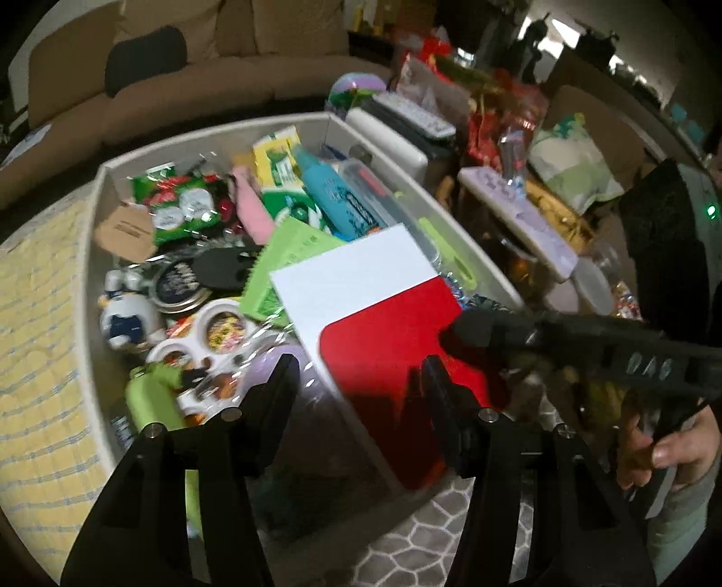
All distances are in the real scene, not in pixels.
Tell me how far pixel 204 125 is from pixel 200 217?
0.787 metres

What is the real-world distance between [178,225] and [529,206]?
372 millimetres

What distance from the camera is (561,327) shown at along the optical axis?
96mm

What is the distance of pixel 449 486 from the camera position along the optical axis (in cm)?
20.3

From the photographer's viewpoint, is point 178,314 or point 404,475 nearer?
point 404,475

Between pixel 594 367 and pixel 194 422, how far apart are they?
0.208 metres

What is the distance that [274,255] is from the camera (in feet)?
0.553

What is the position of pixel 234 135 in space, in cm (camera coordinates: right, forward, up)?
(-15.1, 27.4, 19.0)

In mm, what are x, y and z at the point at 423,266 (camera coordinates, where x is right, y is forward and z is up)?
(42, 180, 17)

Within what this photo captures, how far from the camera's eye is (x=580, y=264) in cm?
28.9

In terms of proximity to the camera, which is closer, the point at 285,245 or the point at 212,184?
the point at 285,245

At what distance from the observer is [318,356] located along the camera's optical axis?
140 millimetres

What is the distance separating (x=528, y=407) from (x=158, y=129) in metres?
1.115

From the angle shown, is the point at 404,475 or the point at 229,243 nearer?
the point at 404,475

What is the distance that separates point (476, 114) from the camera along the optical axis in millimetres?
276

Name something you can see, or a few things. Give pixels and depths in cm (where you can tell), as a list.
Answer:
- full bin (95,235)
- red-and-white card (361,289): 16.1 cm

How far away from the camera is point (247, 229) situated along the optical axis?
21.7cm

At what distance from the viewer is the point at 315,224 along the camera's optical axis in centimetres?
23.0
